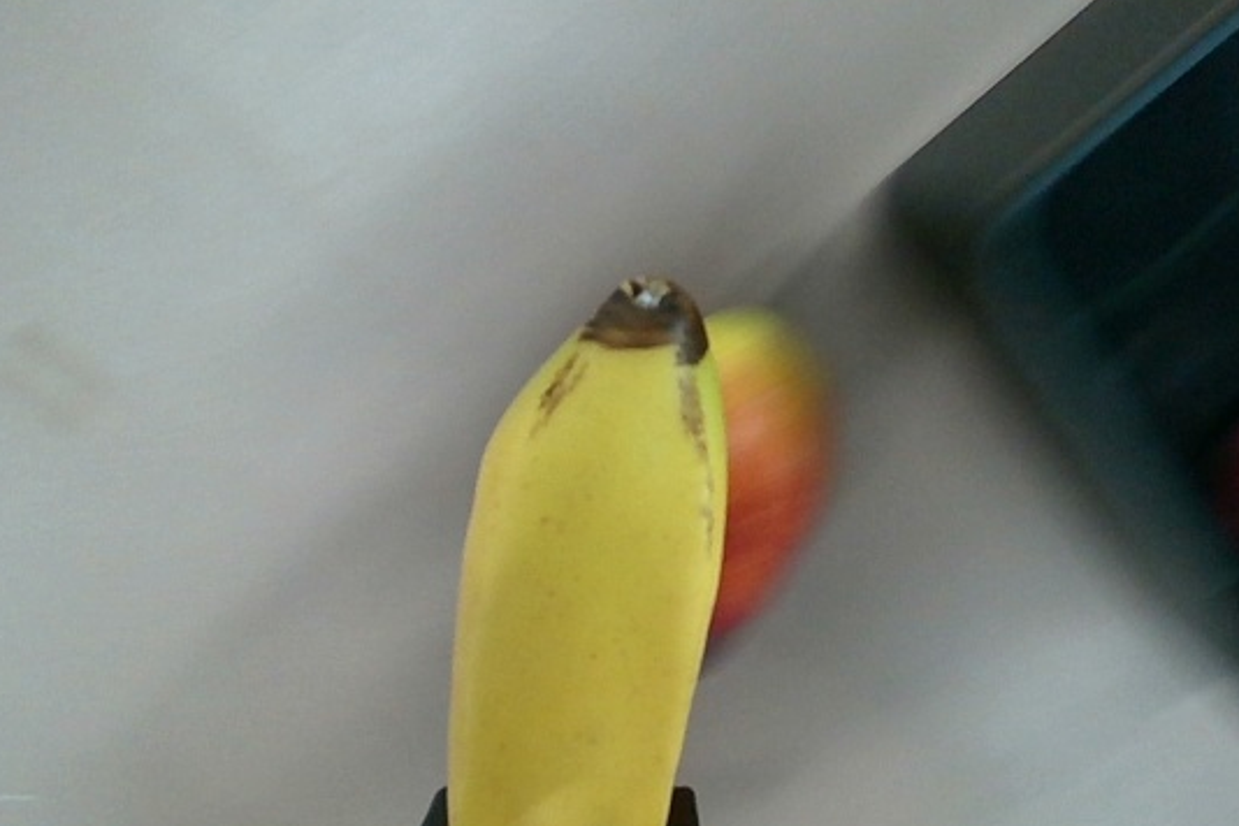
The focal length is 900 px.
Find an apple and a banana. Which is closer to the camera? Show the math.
Apple: pixel (771, 379), depth ≈ 26.0 cm
Banana: pixel (592, 564), depth ≈ 12.7 cm
Compare the depths: 12.7 < 26.0
Closer: banana
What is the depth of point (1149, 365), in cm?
31.5
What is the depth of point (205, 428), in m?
0.287
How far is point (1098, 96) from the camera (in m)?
0.270
